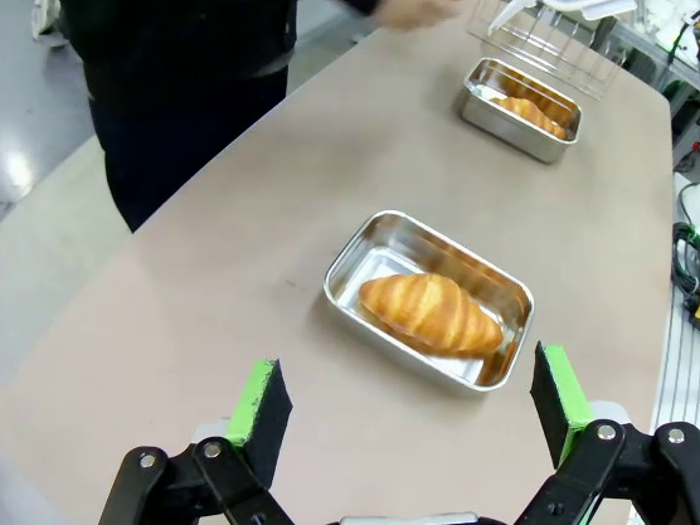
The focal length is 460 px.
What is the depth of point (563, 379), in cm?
12.4
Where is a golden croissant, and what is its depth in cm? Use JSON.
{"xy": [426, 310], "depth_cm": 41.9}
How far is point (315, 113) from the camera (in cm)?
60.4
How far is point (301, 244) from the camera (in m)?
0.476
